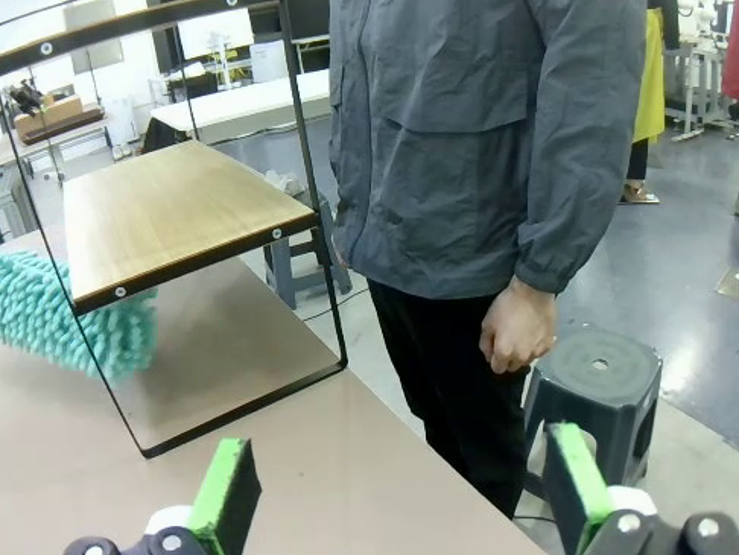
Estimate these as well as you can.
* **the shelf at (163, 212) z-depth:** 52.1 centimeters
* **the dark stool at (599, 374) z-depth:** 109.0 centimeters
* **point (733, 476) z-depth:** 116.4 centimeters
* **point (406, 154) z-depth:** 59.6 centimeters
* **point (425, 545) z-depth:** 33.6 centimeters
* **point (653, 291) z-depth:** 201.2 centimeters
